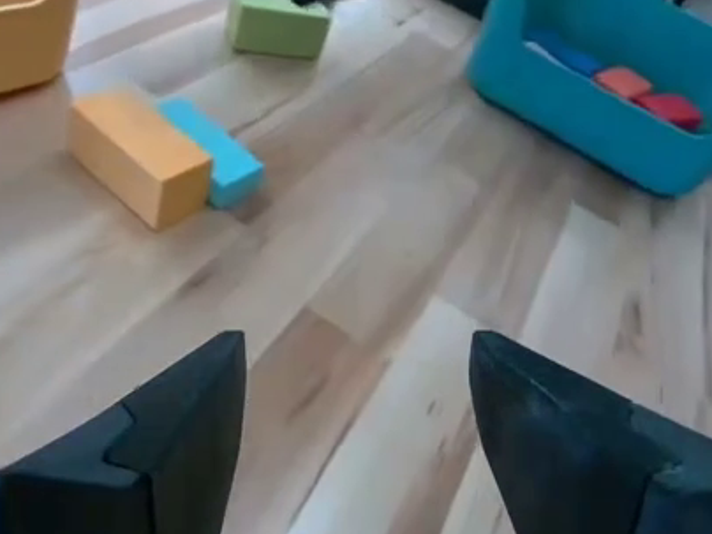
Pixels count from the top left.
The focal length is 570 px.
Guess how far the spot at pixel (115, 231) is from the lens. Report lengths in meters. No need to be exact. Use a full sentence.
The range from the camera to the spot at pixel (115, 231) is 0.23 meters.
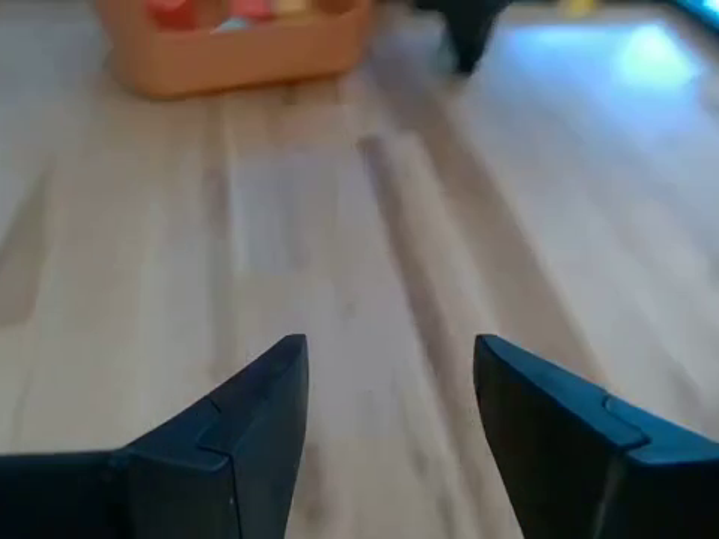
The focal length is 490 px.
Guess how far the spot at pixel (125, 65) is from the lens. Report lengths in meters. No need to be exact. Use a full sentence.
The range from the camera to the spot at pixel (125, 65) is 0.32 meters.
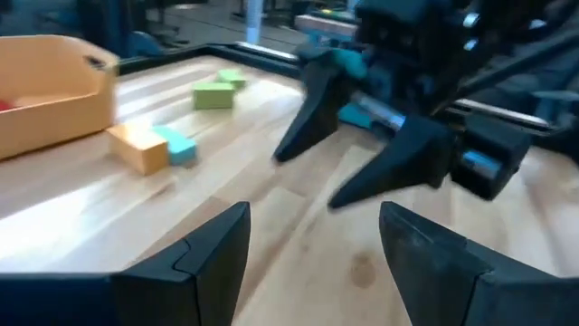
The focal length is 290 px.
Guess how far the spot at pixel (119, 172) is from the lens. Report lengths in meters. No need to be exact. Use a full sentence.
The range from the camera to the spot at pixel (119, 172) is 0.29 meters.
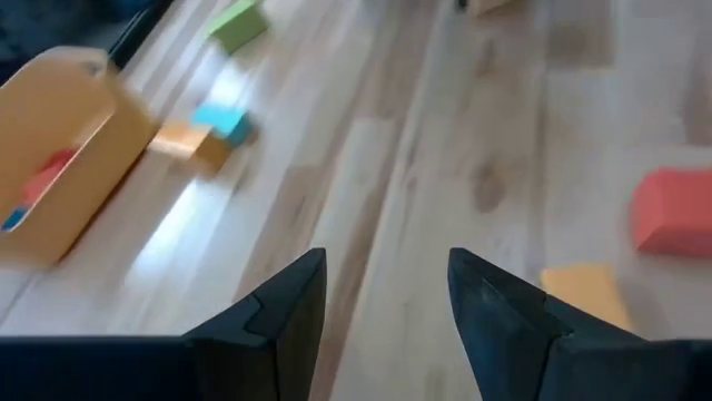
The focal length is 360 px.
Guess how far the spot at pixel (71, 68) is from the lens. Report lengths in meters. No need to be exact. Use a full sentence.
The range from the camera to the spot at pixel (71, 68) is 0.36 meters.
